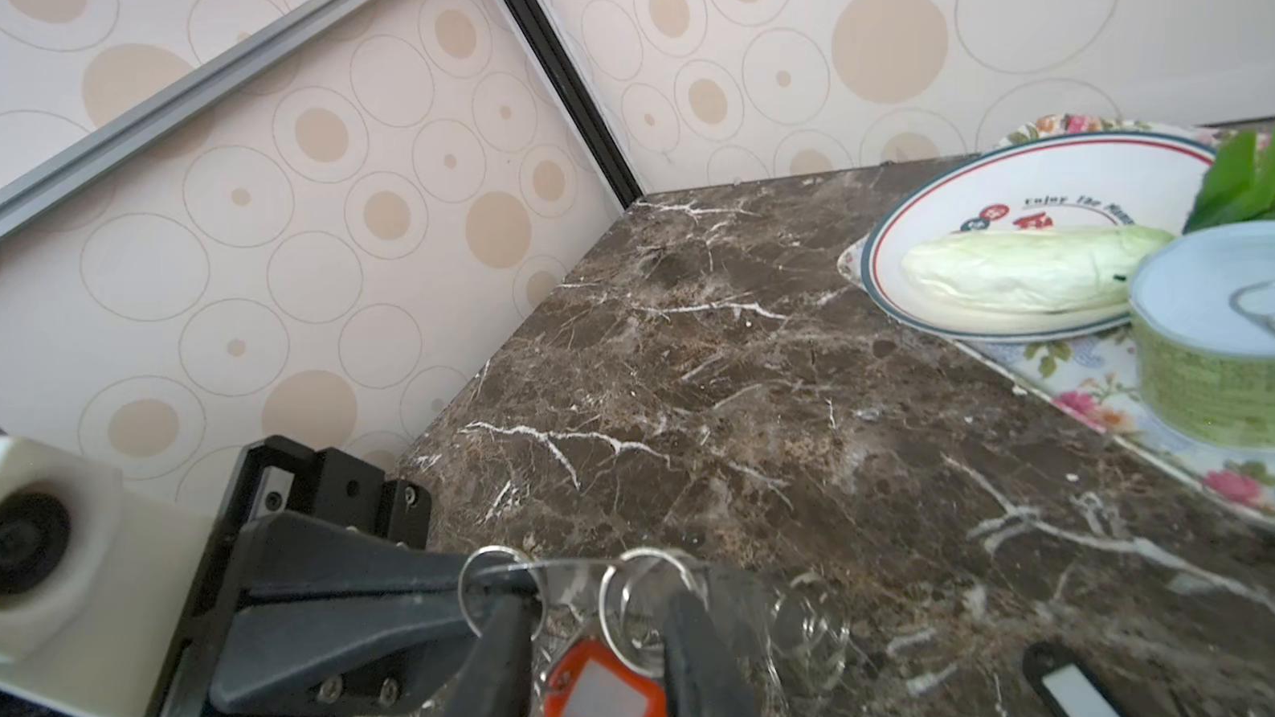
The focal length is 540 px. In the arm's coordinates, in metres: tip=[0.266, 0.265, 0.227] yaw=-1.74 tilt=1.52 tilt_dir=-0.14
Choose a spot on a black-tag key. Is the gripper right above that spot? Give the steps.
Black-tag key: pixel (1088, 706)
Going straight down, the gripper lands: below the picture
Offset right in the picture ≈ 0.093 m
Offset up in the picture ≈ 0.049 m
Picture right, in the arm's axes = (cos(yaw), sin(yaw)) = (cos(-1.74), sin(-1.74)) = (-0.168, -0.986)
Picture up, in the arm's axes = (-sin(yaw), cos(yaw)) = (0.986, -0.168)
Move = offset right * picture right + offset up * picture up = 0.093 * (-0.168, -0.986) + 0.049 * (0.986, -0.168) = (0.033, -0.100) m
Target = tip + move = (0.266, 0.265) + (0.033, -0.100) = (0.299, 0.165) m
Length of the move = sqrt(0.033^2 + (-0.100)^2) = 0.105 m
Lined up (within 0.02 m)? 0.105 >= 0.02, so no
